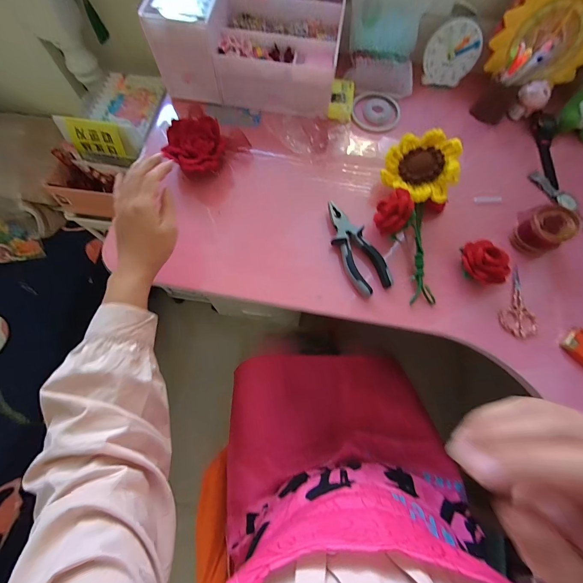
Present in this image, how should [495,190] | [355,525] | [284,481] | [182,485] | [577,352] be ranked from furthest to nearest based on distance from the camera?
1. [182,485]
2. [495,190]
3. [284,481]
4. [577,352]
5. [355,525]

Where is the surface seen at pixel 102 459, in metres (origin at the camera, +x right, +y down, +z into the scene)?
(-0.163, 0.146, 0.256)

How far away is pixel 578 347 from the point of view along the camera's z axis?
401 millimetres

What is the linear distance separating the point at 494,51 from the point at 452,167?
30.0 centimetres

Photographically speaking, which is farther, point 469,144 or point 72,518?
point 469,144

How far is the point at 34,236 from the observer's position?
2.316 ft

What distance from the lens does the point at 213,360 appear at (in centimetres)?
116.4

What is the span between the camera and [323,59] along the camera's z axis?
1.557 ft

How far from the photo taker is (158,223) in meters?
0.35

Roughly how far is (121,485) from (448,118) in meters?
0.77

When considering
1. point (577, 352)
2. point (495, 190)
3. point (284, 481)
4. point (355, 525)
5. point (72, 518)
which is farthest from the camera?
point (495, 190)

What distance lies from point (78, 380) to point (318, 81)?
0.53m

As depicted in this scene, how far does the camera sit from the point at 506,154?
0.54 m

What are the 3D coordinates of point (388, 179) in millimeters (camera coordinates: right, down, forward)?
(149, -172, 453)

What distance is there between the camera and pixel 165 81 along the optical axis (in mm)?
498

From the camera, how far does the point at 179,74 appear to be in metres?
0.49

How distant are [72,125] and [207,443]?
1023 millimetres

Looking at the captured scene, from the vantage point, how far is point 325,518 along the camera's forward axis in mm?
286

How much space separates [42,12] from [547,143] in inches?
37.07

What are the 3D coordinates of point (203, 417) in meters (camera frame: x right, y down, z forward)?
(-0.331, 0.474, 1.108)

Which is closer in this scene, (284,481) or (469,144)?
(284,481)

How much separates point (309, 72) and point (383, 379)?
1.871 feet
